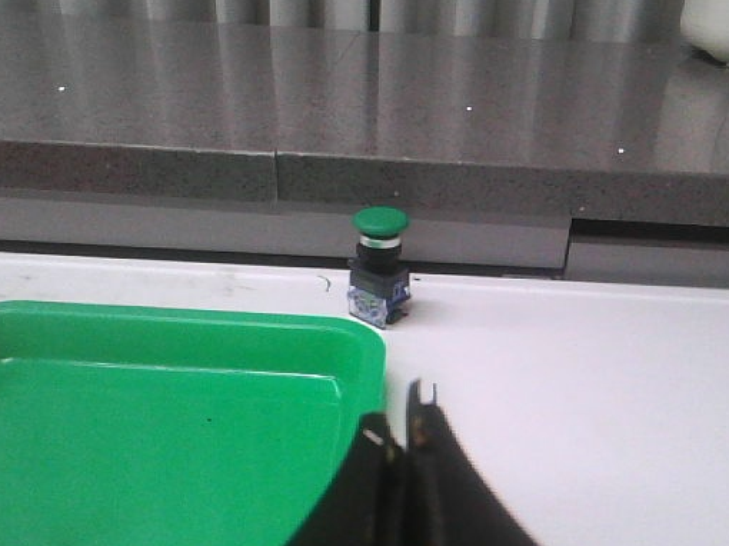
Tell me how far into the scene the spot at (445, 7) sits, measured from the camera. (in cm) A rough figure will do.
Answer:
109 cm
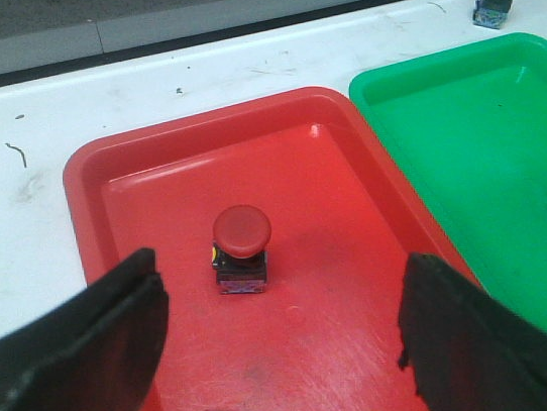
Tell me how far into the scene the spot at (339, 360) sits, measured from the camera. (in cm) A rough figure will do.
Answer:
36 cm
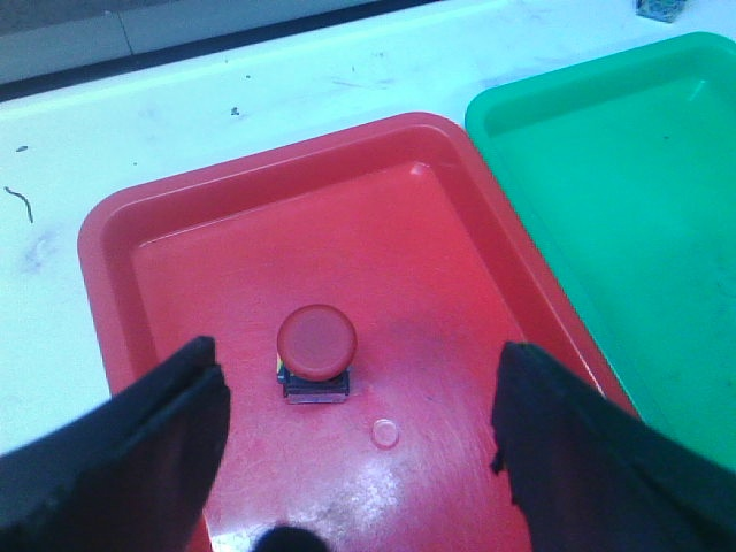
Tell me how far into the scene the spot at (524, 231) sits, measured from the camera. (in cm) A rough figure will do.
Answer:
37 cm
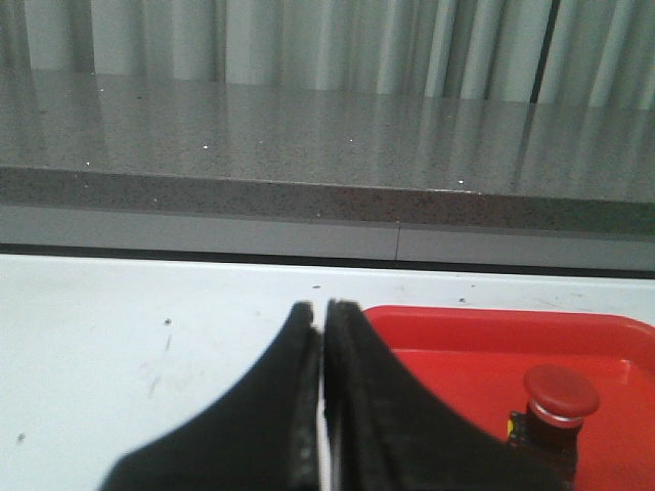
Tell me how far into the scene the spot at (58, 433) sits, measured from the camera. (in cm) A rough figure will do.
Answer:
32 cm
